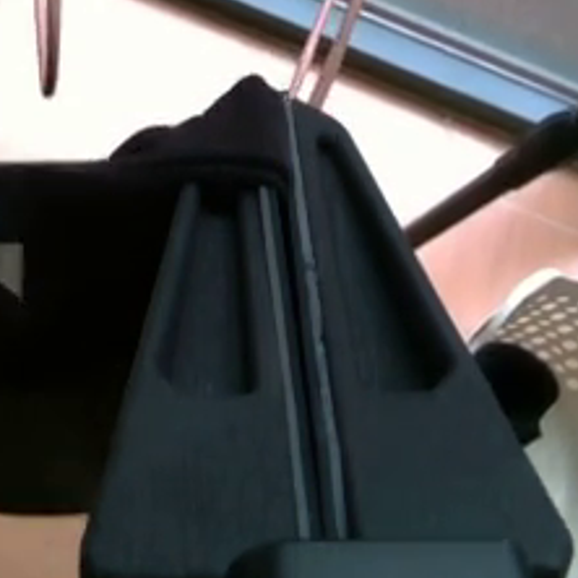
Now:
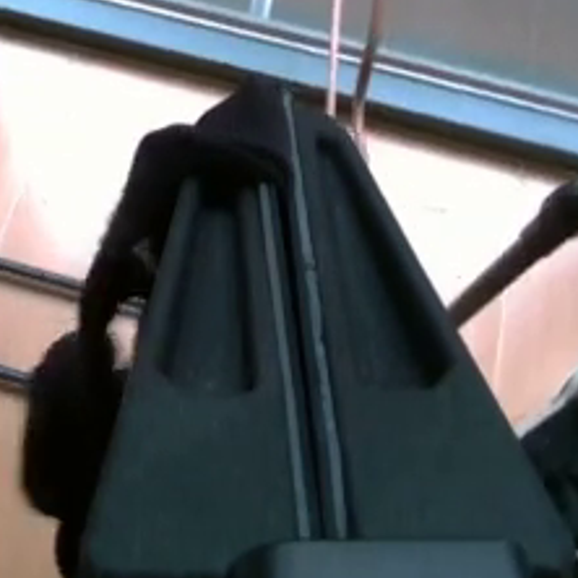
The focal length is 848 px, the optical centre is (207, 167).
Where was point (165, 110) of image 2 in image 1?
[98, 13]
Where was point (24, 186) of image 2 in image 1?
out of view
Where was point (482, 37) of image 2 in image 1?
out of view
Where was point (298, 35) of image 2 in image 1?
out of view
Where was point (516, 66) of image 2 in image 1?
[459, 16]
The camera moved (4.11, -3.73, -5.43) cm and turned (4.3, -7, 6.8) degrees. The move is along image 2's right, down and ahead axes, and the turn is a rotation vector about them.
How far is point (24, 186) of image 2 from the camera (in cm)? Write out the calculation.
Same point in image 1: out of view, so can't triangulate
Depth ≈ 138.7 cm
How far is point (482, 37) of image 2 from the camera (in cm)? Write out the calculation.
Same point in image 1: out of view, so can't triangulate
Depth ≈ 138.1 cm
